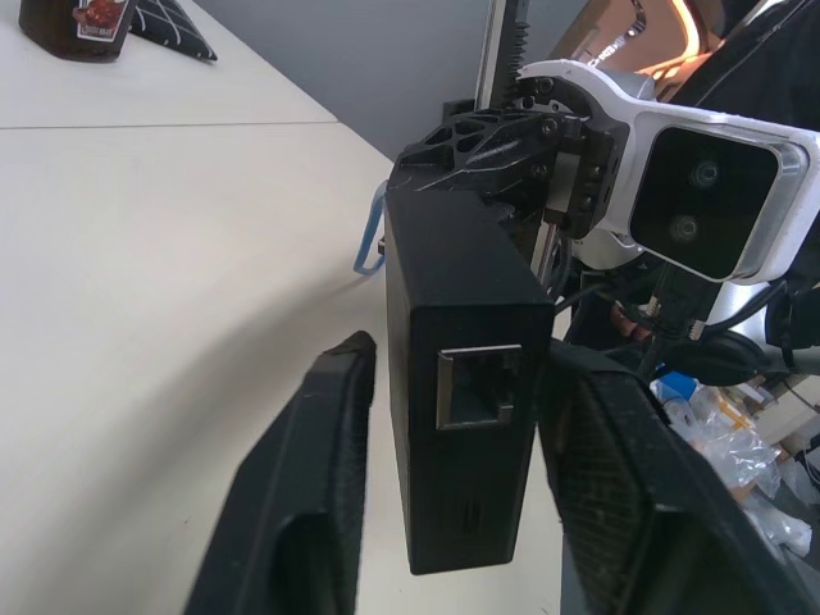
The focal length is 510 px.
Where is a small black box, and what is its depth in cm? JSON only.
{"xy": [463, 372], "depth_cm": 8.0}
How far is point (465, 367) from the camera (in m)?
0.08
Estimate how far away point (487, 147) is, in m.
0.14
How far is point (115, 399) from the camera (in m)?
0.20
